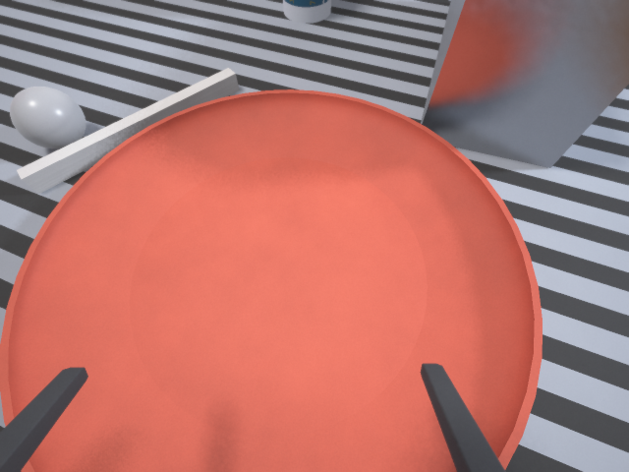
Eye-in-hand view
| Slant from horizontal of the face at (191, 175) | 13° |
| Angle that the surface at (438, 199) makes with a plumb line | 73° |
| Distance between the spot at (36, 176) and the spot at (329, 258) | 0.21 m |
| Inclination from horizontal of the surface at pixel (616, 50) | 90° |
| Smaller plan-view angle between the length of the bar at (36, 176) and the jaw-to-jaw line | 40° |
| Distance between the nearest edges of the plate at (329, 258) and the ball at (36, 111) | 0.05 m |
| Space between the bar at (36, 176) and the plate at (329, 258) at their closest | 0.02 m |
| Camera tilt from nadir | 30° |
